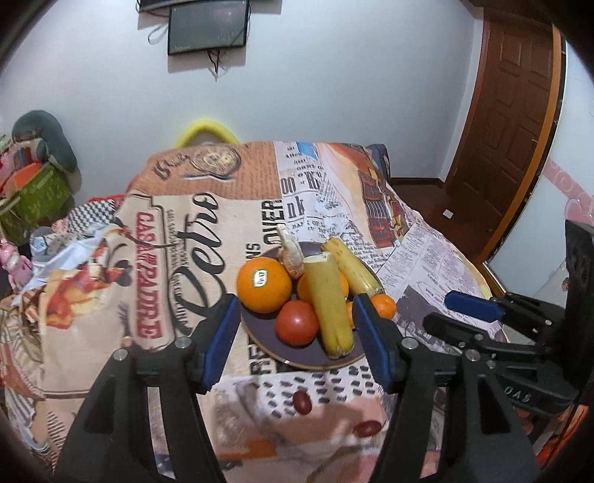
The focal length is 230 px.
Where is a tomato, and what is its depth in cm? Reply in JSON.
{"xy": [296, 326], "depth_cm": 22.4}
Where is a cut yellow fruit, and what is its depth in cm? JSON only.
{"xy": [322, 274], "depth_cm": 21.7}
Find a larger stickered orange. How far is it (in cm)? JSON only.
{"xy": [264, 285], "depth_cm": 24.0}
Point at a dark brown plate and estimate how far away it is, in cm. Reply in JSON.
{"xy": [310, 357], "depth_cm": 22.6}
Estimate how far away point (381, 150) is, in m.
1.334
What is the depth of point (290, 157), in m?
0.562
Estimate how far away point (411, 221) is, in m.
0.455
